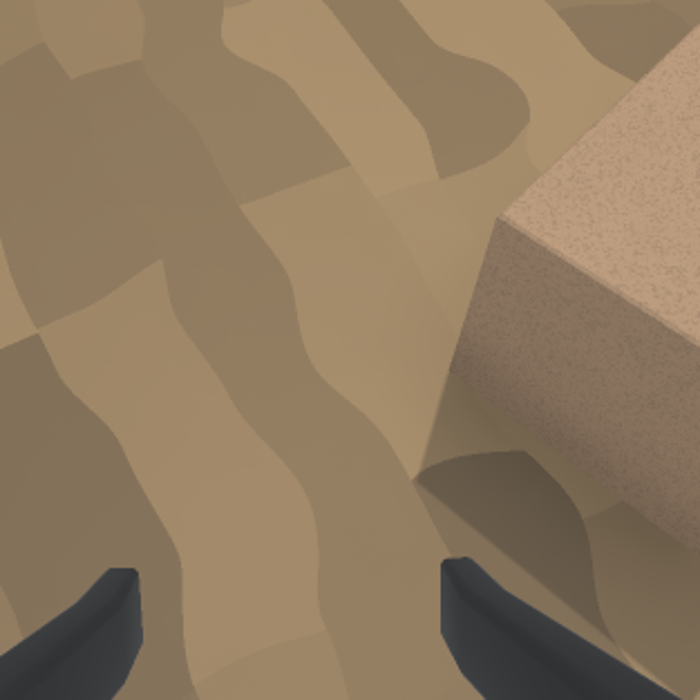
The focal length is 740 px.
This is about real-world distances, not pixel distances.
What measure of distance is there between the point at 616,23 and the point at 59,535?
1.022 ft

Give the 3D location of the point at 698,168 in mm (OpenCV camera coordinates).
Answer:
(86, -44, 199)

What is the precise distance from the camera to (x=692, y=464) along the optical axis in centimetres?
19.9

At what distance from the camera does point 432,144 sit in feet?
1.017

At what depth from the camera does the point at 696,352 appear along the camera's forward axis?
17.4 cm

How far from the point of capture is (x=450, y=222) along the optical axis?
0.289 m

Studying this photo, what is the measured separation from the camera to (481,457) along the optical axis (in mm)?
239

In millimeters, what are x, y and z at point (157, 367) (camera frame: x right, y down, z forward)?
(-67, 6, 253)

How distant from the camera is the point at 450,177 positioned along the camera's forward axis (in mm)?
301

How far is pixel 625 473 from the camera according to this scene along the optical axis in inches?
8.75

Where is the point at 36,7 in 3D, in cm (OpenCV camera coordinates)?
(-14.4, -15.5, 34.9)

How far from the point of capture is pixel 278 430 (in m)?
0.242

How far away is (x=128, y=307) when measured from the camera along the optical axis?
26.5 centimetres
